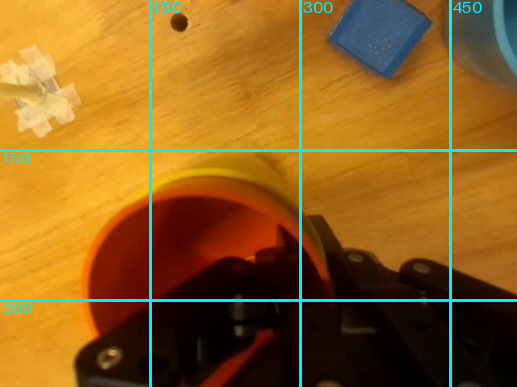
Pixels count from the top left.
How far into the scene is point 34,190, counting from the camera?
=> The depth is 0.254 m.
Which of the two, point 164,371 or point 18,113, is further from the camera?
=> The farther one is point 18,113.
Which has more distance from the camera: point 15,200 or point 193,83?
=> Point 15,200 is the farther one.
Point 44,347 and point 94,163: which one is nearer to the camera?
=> Pretty sure it's point 94,163.
